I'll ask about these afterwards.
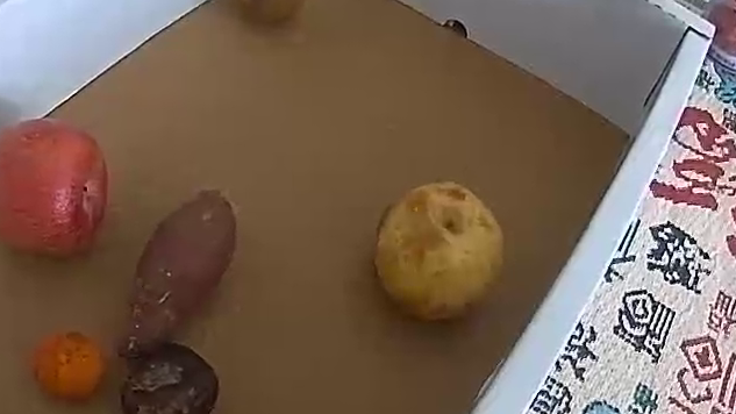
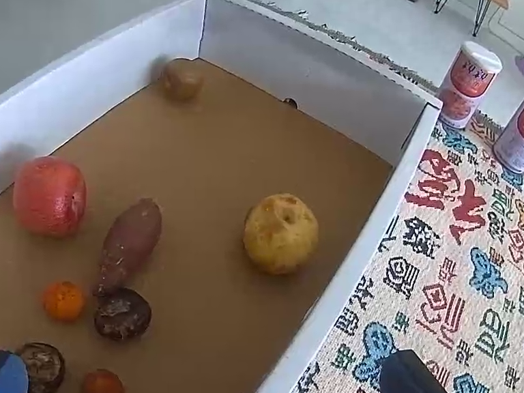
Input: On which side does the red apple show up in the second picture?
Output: Left
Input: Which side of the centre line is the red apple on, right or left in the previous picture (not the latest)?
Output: Left
